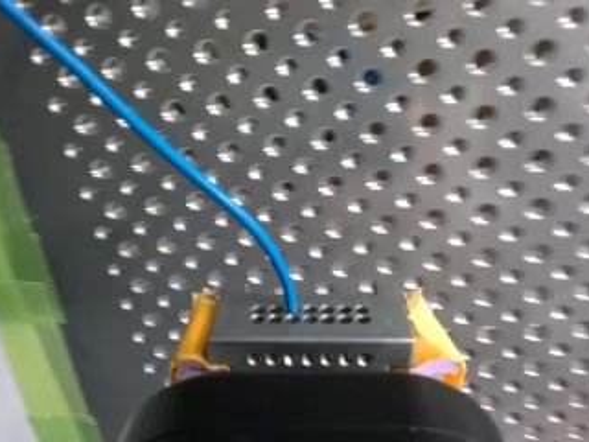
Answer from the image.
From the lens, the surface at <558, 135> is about 0.209 m away.
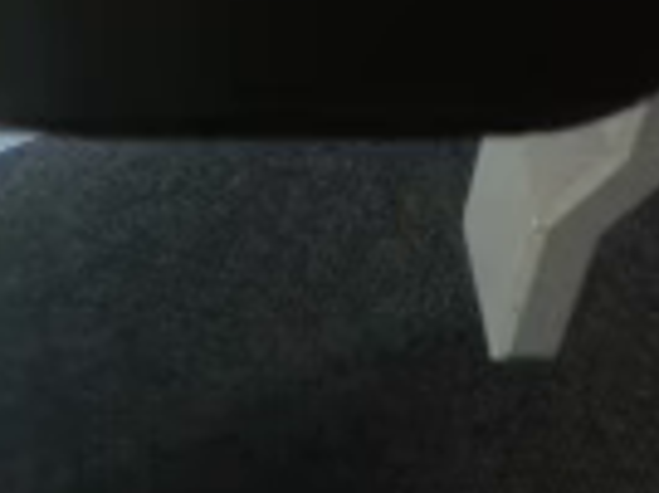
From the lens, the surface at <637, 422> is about 0.615 m away.
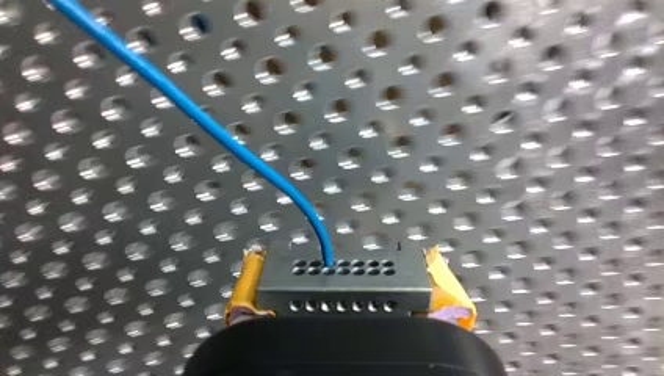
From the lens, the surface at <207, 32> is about 0.165 m away.
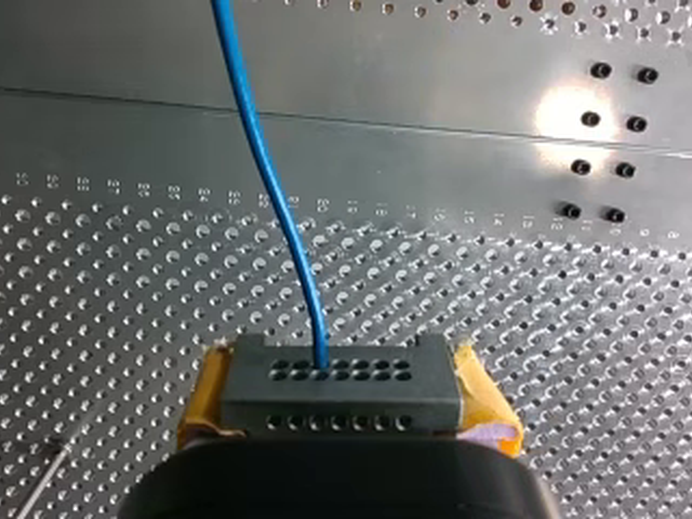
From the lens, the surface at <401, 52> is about 0.413 m away.
